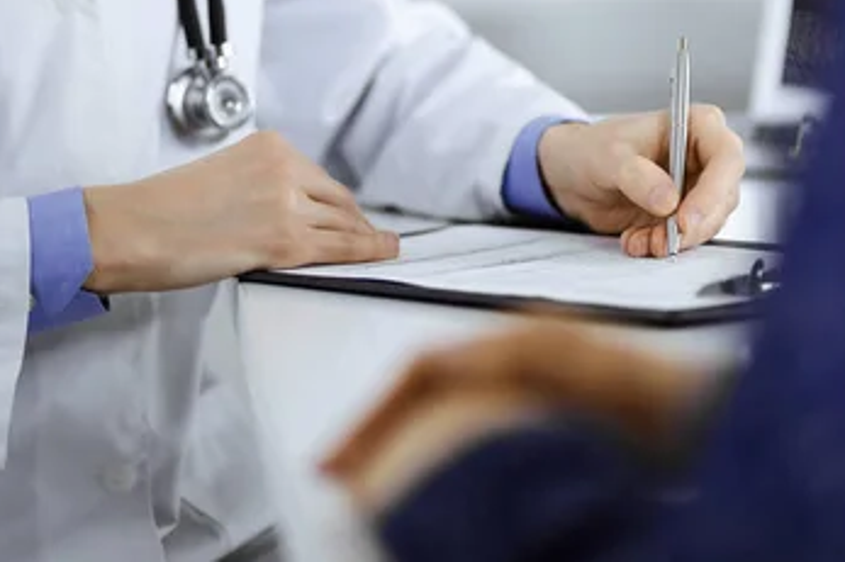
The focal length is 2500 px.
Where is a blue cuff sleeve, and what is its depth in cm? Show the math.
Position in the image: (59, 261)
Endpoints: (59, 190), (62, 327)
Apparent size = √((62 - 59)² + (327 - 190)²) = 137 px
Real size ≈ 8.3 cm
Depth = focal length · real size / apparent size = 2500 · 8.3 / 137 = 151.5 cm
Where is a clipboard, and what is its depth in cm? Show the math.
Position in the image: (534, 268)
Endpoints: (242, 278), (763, 298)
Apparent size = √((763 - 242)² + (298 - 278)²) = 521 px
Real size ≈ 30.2 cm
Depth = focal length · real size / apparent size = 2500 · 30.2 / 521 = 144.9 cm
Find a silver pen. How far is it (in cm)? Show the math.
Position in the image: (678, 137)
Endpoints: (670, 256), (683, 37)
Apparent size = √((683 - 670)² + (256 - 37)²) = 219 px
Real size ≈ 14.1 cm
Depth = focal length · real size / apparent size = 2500 · 14.1 / 219 = 161.0 cm
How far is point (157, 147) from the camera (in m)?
1.73
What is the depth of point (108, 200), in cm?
152.9
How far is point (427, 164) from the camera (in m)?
1.81
